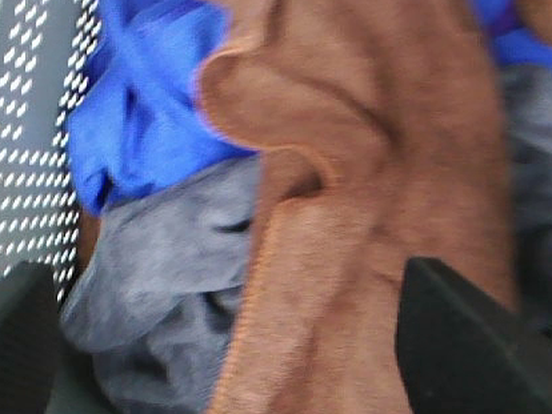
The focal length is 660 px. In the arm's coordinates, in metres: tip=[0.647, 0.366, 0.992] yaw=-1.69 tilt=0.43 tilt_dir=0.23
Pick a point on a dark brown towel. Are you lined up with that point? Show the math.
Dark brown towel: at (360, 151)
Going straight down, the gripper lands at: (274, 228)
Offset right in the picture ≈ 0.034 m
Offset up in the picture ≈ 0.031 m
Picture right, in the arm's axes = (cos(yaw), sin(yaw)) = (cos(-1.69), sin(-1.69)) = (-0.119, -0.993)
Picture up, in the arm's axes = (-sin(yaw), cos(yaw)) = (0.993, -0.119)
Move = offset right × picture right + offset up × picture up = 0.034 × (-0.119, -0.993) + 0.031 × (0.993, -0.119) = (0.027, -0.037) m
Goal = tip + move = (0.647, 0.366) + (0.027, -0.037) = (0.674, 0.329) m
Length of the move = √(0.027² + (-0.037)²) = 0.046 m
Lined up (within 0.02 m)? 0.046 ≥ 0.02, so no
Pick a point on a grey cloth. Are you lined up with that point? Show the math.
Grey cloth: at (168, 284)
Going straight down, the gripper lands at: (274, 228)
Offset right in the picture ≈ -0.047 m
Offset up in the picture ≈ -0.028 m
Picture right, in the arm's axes = (cos(yaw), sin(yaw)) = (cos(-1.69), sin(-1.69)) = (-0.119, -0.993)
Picture up, in the arm's axes = (-sin(yaw), cos(yaw)) = (0.993, -0.119)
Move = offset right × picture right + offset up × picture up = -0.047 × (-0.119, -0.993) + (-0.028) × (0.993, -0.119) = (-0.022, 0.050) m
Goal = tip + move = (0.647, 0.366) + (-0.022, 0.050) = (0.625, 0.416) m
Length of the move = √((-0.022)² + 0.050²) = 0.055 m
Lined up (within 0.02 m)? 0.055 ≥ 0.02, so no
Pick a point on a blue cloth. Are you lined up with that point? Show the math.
Blue cloth: at (143, 97)
Going straight down, the gripper lands at: (274, 228)
Offset right in the picture ≈ -0.064 m
Offset up in the picture ≈ 0.056 m
Picture right, in the arm's axes = (cos(yaw), sin(yaw)) = (cos(-1.69), sin(-1.69)) = (-0.119, -0.993)
Picture up, in the arm's axes = (-sin(yaw), cos(yaw)) = (0.993, -0.119)
Move = offset right × picture right + offset up × picture up = -0.064 × (-0.119, -0.993) + 0.056 × (0.993, -0.119) = (0.063, 0.057) m
Goal = tip + move = (0.647, 0.366) + (0.063, 0.057) = (0.710, 0.423) m
Length of the move = √(0.063² + 0.057²) = 0.085 m
Lined up (within 0.02 m)? 0.085 ≥ 0.02, so no
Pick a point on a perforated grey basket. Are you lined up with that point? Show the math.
Perforated grey basket: at (20, 111)
Going straight down, the gripper lands at: (274, 228)
Offset right in the picture ≈ -0.109 m
Offset up in the picture ≈ 0.047 m
Picture right, in the arm's axes = (cos(yaw), sin(yaw)) = (cos(-1.69), sin(-1.69)) = (-0.119, -0.993)
Picture up, in the arm's axes = (-sin(yaw), cos(yaw)) = (0.993, -0.119)
Move = offset right × picture right + offset up × picture up = -0.109 × (-0.119, -0.993) + 0.047 × (0.993, -0.119) = (0.060, 0.103) m
Goal = tip + move = (0.647, 0.366) + (0.060, 0.103) = (0.707, 0.469) m
Length of the move = √(0.060² + 0.103²) = 0.119 m
Lined up (within 0.02 m)? 0.119 ≥ 0.02, so no
